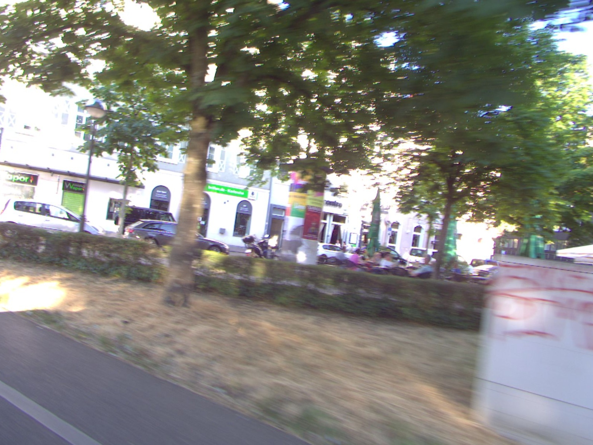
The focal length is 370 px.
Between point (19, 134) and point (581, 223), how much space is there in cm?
3445

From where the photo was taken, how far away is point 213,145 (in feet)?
16.5

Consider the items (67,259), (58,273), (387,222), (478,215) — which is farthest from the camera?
(387,222)

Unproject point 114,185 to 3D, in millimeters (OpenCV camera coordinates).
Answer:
(-11982, -2309, 23705)

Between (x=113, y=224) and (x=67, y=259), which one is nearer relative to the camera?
(x=67, y=259)

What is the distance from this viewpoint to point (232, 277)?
708cm

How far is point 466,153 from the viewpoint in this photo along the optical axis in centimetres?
488

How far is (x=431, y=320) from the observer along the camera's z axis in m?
6.66

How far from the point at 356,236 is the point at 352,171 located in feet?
86.1

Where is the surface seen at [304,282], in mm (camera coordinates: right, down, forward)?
(143, 1074, 6839)

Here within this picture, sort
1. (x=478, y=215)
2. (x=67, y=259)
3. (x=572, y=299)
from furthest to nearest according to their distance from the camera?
1. (x=478, y=215)
2. (x=67, y=259)
3. (x=572, y=299)

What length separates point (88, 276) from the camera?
7.20 m

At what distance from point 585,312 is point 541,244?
1369 centimetres

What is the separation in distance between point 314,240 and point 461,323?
679cm

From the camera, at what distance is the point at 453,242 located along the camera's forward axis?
1816cm

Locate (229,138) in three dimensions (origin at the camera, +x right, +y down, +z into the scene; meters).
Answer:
(-0.88, -1.06, 4.81)

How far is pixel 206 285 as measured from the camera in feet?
22.9

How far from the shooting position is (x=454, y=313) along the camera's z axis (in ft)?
22.2

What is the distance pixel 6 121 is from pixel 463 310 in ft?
84.0

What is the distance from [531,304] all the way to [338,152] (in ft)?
16.3

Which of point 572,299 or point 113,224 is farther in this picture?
point 113,224

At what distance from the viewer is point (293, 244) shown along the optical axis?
12.9m

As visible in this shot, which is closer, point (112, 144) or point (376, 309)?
point (376, 309)
